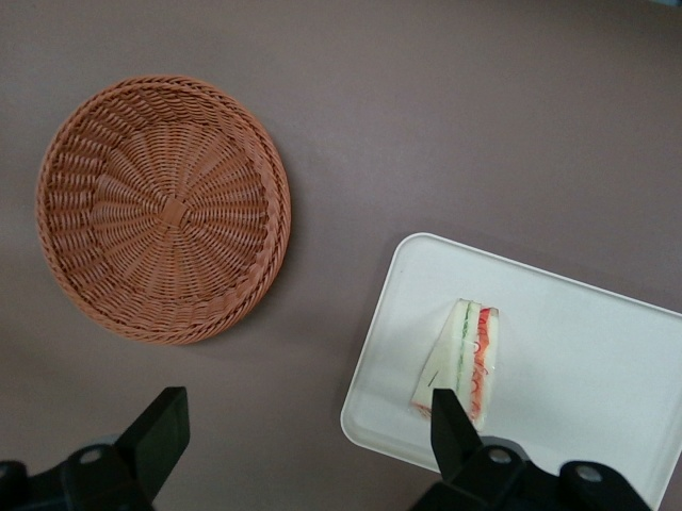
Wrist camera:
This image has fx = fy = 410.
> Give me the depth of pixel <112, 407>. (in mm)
approximately 525 mm
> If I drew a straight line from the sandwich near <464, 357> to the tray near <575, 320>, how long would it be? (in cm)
approximately 14.5 cm
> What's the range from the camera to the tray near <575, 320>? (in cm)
approximately 47.2 cm
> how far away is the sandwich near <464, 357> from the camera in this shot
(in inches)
approximately 17.4 in
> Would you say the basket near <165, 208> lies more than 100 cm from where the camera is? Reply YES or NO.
NO
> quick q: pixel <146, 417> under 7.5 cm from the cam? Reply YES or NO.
NO
